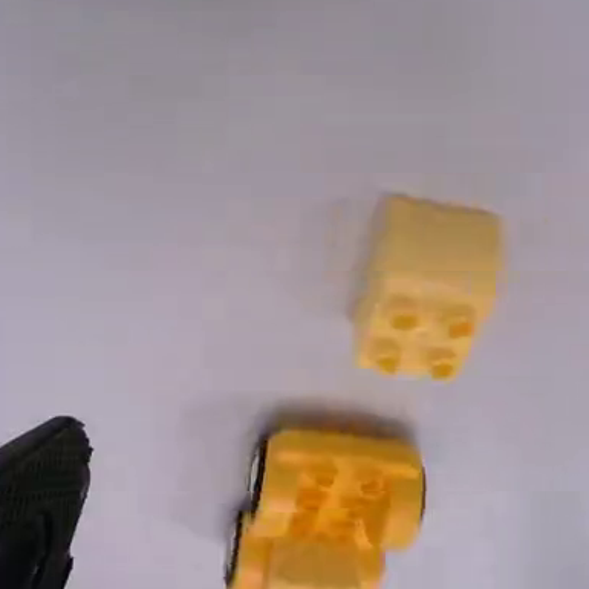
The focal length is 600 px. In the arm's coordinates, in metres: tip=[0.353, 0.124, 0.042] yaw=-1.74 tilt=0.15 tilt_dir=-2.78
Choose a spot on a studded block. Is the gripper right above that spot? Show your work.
Studded block: pixel (429, 285)
Spot straight below the gripper: (355, 194)
Gap right in the image: about 0.018 m
Gap up in the image: about -0.017 m
Image right, in the arm's axes = (cos(yaw), sin(yaw)) = (cos(-1.74), sin(-1.74)) = (-0.168, -0.986)
Image up, in the arm's axes = (-sin(yaw), cos(yaw)) = (0.986, -0.168)
Move = gap right * image right + gap up * image up = 0.018 * (-0.168, -0.986) + (-0.017) * (0.986, -0.168) = (-0.020, -0.015) m
New position = tip + move = (0.353, 0.124) + (-0.020, -0.015) = (0.333, 0.109) m
Distance to move = sqrt((-0.020)^2 + (-0.015)^2) = 0.025 m
Lined up (within 0.02 m)? 0.025 >= 0.02, so no
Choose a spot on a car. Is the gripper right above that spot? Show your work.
Car: pixel (335, 490)
Spot straight below the gripper: (355, 194)
Gap right in the image: about -0.011 m
Gap up in the image: about -0.100 m
Image right, in the arm's axes = (cos(yaw), sin(yaw)) = (cos(-1.74), sin(-1.74)) = (-0.168, -0.986)
Image up, in the arm's axes = (-sin(yaw), cos(yaw)) = (0.986, -0.168)
Move = gap right * image right + gap up * image up = -0.011 * (-0.168, -0.986) + (-0.100) * (0.986, -0.168) = (-0.097, 0.028) m
New position = tip + move = (0.353, 0.124) + (-0.097, 0.028) = (0.256, 0.152) m
Distance to move = sqrt((-0.097)^2 + 0.028^2) = 0.101 m
Lined up (within 0.02 m)? 0.101 >= 0.02, so no
